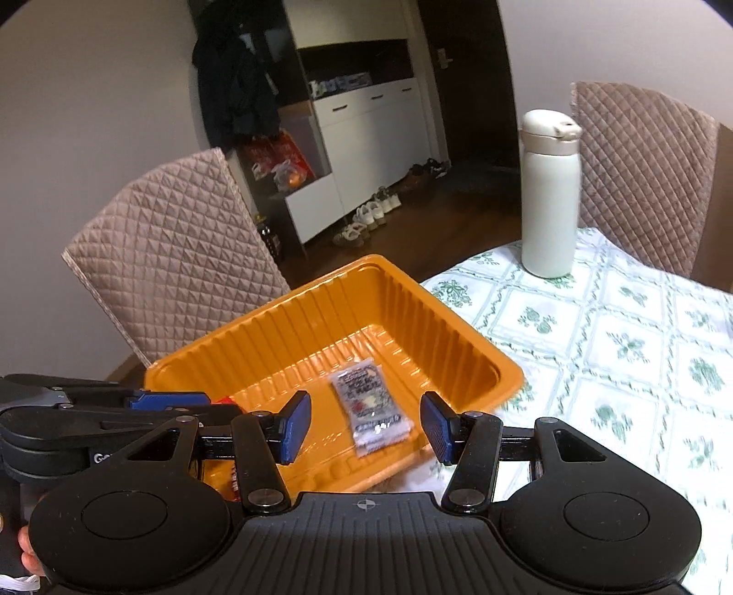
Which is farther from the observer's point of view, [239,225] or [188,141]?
[188,141]

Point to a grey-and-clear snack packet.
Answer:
[371,408]

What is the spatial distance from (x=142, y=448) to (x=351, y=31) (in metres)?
2.56

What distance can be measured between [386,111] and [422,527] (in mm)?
2625

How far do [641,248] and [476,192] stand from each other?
1.74 metres

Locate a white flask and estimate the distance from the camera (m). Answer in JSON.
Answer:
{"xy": [548, 197], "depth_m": 0.300}

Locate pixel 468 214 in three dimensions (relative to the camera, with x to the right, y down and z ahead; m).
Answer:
(0.667, -0.663, 2.080)

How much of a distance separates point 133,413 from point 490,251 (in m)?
0.42

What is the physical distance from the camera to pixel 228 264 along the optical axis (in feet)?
2.45

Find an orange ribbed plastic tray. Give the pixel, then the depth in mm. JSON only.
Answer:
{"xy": [275, 330], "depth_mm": 329}

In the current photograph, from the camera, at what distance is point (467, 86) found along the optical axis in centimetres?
224.3

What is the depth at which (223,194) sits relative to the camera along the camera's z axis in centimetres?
69.2

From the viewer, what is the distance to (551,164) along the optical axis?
0.27 m

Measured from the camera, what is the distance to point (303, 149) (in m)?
1.91

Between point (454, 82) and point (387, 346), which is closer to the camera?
point (387, 346)

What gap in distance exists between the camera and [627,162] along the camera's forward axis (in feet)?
2.09

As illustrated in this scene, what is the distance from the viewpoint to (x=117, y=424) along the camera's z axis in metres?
0.11

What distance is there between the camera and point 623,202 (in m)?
0.71

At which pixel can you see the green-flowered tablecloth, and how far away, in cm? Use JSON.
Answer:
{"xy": [619, 343], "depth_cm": 26.2}

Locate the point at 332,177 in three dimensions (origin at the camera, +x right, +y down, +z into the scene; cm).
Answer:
(-20.6, -87.2, 202.0)

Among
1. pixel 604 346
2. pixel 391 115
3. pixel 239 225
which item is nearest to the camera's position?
pixel 604 346
